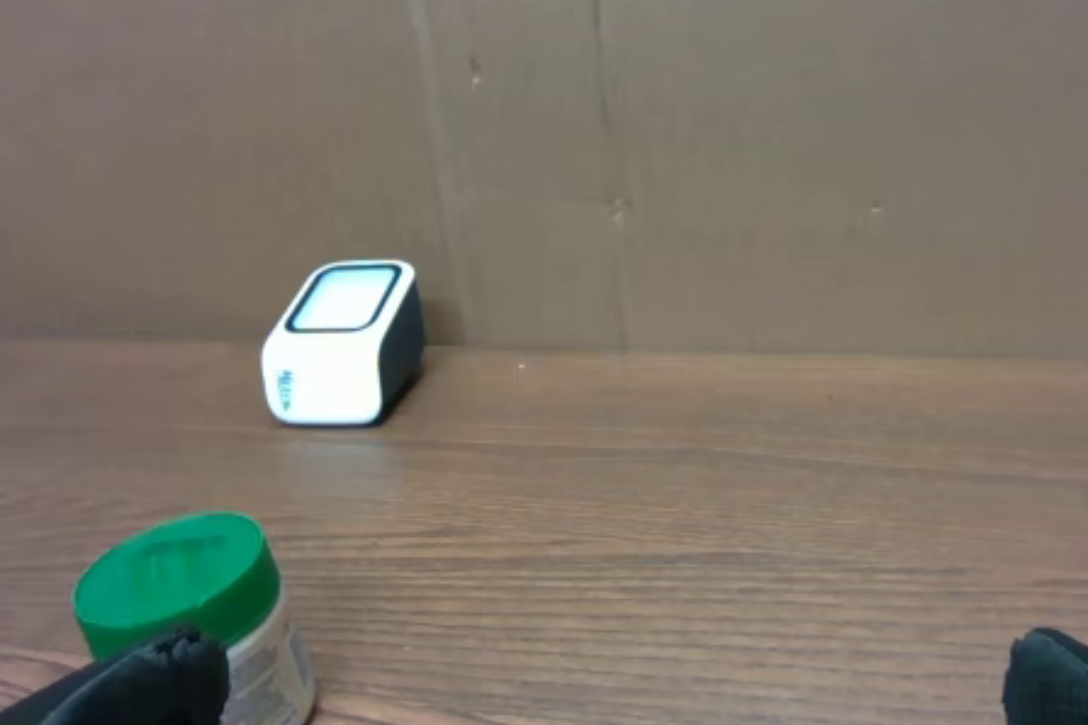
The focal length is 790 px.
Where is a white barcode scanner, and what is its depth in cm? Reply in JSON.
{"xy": [341, 346], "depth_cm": 54.9}
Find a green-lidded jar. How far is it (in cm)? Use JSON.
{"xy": [191, 572], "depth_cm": 28.7}
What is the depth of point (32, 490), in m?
0.52
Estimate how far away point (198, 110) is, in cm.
67.4
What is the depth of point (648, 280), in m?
0.63
